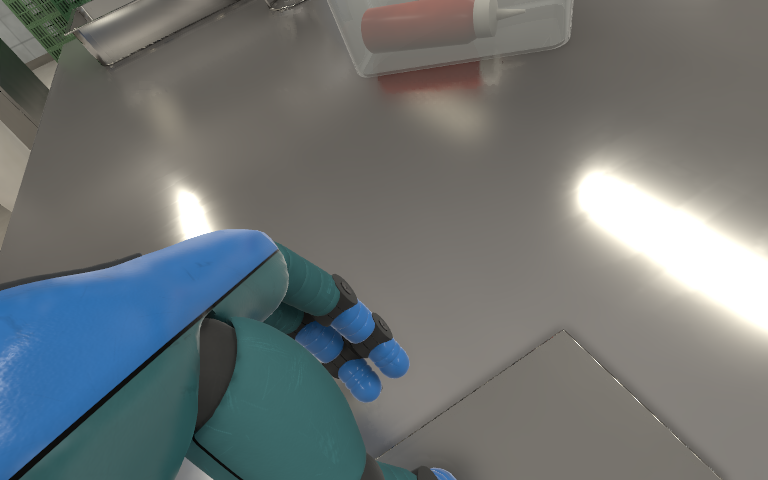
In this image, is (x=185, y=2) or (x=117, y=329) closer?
(x=117, y=329)

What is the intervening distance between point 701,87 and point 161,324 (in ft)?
1.645

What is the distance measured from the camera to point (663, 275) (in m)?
0.291

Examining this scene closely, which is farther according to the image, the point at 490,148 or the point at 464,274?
the point at 490,148

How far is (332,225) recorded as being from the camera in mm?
424

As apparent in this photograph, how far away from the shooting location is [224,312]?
0.090m

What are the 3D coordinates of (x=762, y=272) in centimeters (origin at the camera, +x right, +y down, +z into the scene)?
(24.6, 2.1, 27.3)

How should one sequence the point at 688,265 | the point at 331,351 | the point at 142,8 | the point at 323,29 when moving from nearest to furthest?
the point at 331,351
the point at 688,265
the point at 323,29
the point at 142,8

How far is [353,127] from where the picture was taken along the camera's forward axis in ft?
1.758

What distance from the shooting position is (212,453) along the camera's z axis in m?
0.077

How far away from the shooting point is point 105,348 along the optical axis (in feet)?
0.196

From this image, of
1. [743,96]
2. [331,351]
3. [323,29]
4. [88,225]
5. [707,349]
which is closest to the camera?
[331,351]

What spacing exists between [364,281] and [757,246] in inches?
11.15

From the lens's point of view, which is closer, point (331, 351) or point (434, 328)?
point (331, 351)

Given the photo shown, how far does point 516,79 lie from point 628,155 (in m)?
0.183

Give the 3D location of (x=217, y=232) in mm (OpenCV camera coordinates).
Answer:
(-48, -2, 122)

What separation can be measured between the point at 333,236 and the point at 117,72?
93.2 cm

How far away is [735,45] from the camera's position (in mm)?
427

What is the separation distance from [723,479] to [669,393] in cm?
4.5

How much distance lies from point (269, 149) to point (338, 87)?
14.8 cm

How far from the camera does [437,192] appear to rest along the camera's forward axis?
0.412m

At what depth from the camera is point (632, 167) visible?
1.186 ft

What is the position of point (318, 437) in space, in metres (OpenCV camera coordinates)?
(-0.013, 0.039, 0.084)
